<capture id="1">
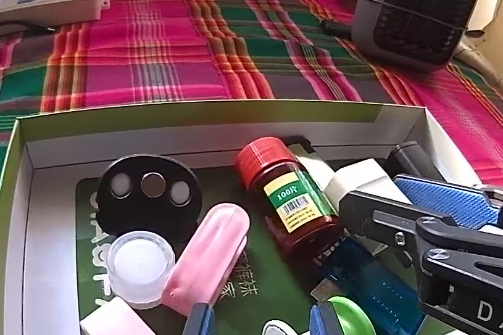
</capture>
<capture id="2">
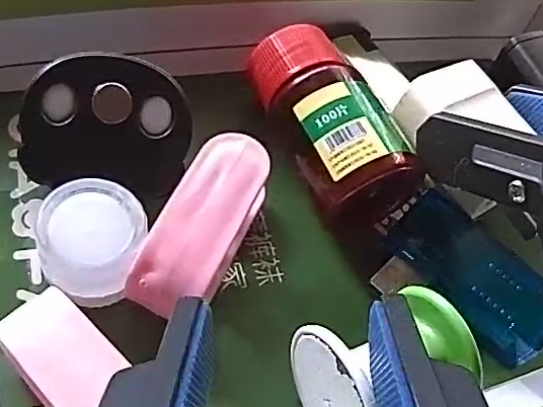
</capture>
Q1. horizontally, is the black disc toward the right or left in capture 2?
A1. Left

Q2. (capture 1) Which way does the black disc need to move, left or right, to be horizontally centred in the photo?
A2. Right

